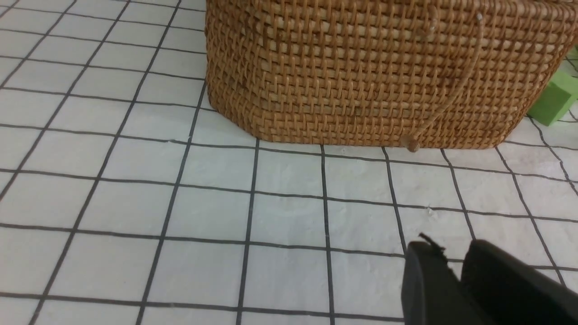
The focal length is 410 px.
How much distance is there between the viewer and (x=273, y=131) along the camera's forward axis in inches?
11.77

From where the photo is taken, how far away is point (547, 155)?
34.3 centimetres

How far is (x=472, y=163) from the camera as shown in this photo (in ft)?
1.058

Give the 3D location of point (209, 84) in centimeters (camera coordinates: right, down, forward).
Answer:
(-6.3, -6.5, 31.8)

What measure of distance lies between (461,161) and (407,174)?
5.2 cm

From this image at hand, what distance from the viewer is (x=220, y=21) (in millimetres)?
273

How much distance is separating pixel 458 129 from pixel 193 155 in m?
0.200

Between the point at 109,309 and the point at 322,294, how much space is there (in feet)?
0.359

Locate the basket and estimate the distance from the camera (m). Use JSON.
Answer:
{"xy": [361, 76], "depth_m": 0.271}

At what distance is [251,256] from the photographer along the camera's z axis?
0.237 meters

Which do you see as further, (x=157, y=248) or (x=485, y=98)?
(x=485, y=98)

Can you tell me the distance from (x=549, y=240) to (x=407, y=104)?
133 mm

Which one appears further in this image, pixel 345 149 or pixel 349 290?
pixel 345 149

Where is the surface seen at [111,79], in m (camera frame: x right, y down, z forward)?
(-0.146, -0.072, 0.333)

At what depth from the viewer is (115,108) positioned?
1.012ft

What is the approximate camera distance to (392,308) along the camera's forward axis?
0.226 meters

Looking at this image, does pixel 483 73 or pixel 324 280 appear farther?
pixel 483 73

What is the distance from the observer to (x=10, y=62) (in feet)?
1.082
